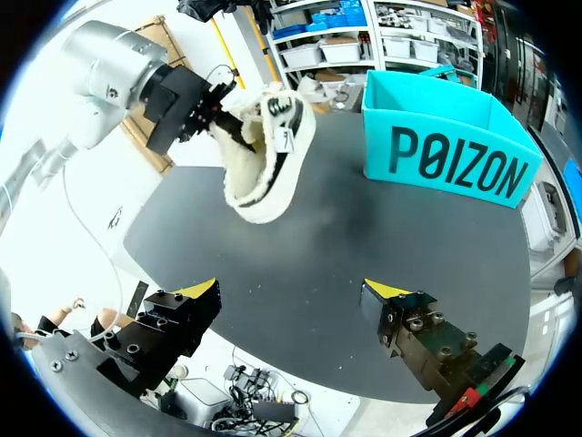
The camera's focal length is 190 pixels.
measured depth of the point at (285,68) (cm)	188
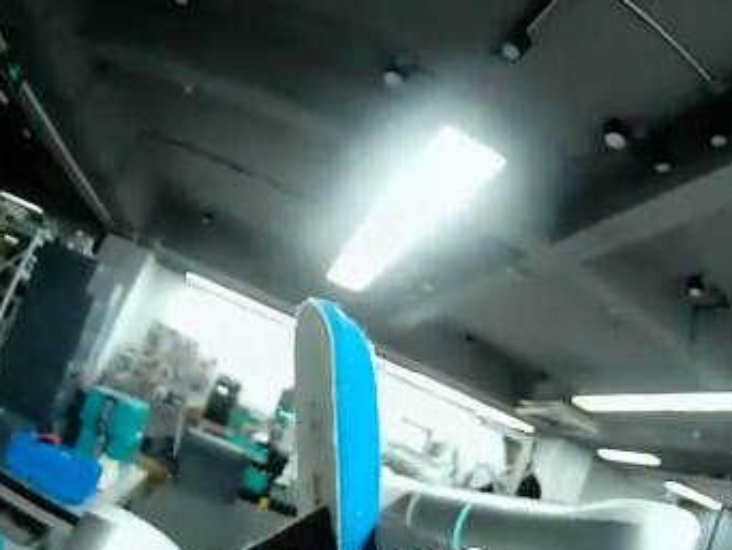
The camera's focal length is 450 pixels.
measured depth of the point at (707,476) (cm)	575
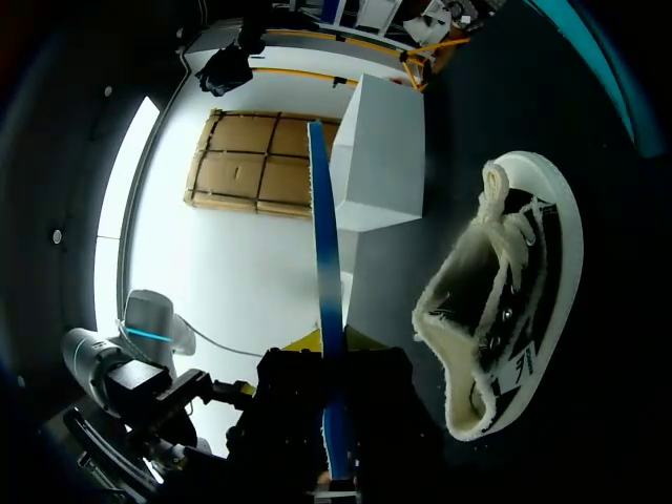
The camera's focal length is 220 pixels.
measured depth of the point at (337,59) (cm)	145
